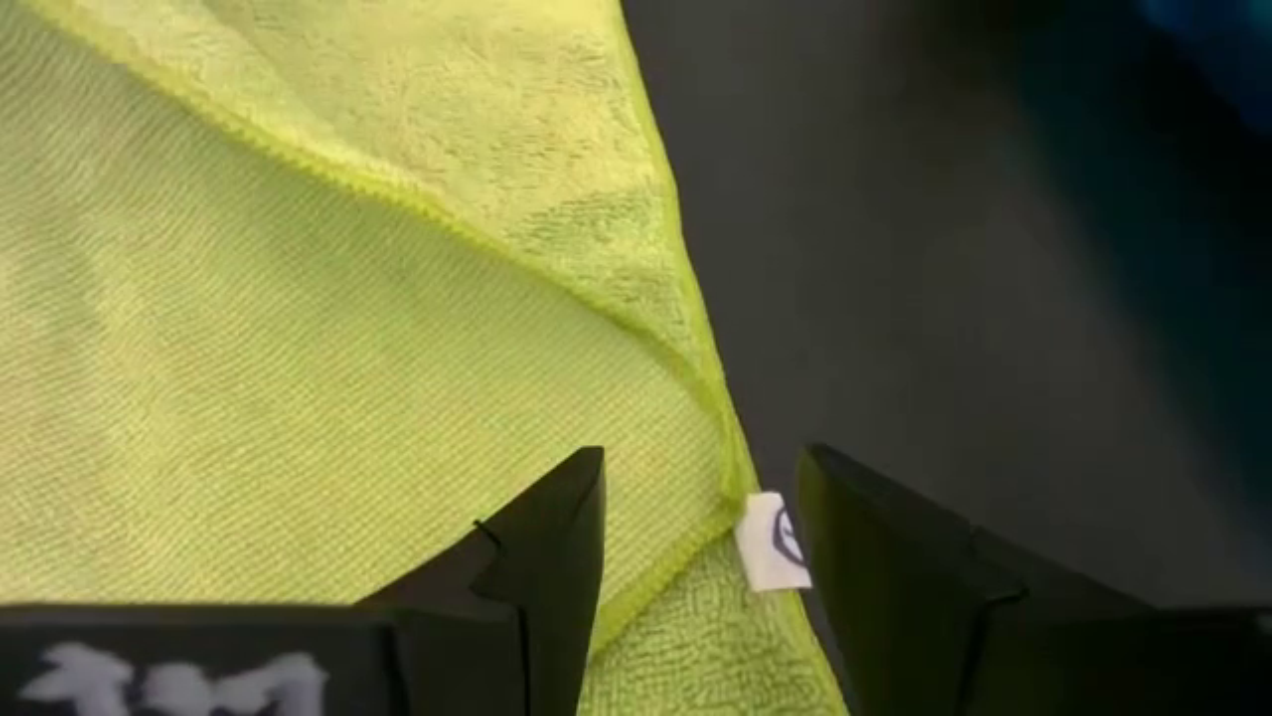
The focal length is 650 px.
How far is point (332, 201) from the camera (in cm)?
17.2
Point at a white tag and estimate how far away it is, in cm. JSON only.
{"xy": [768, 545], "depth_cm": 13.7}
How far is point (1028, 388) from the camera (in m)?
0.16
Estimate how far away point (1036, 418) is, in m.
0.16
